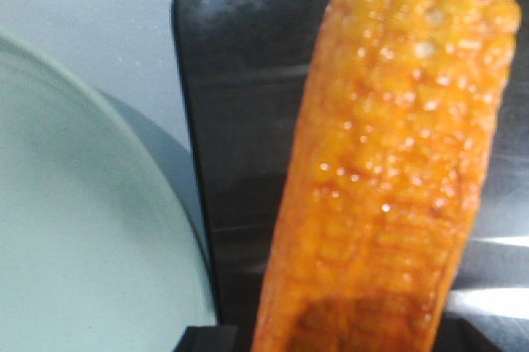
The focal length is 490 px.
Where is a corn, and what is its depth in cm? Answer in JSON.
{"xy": [407, 82], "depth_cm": 8.1}
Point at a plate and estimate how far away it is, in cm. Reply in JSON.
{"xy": [103, 283], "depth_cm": 18.0}
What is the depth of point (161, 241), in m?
0.17
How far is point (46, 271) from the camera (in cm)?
18.2
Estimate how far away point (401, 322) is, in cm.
8.8
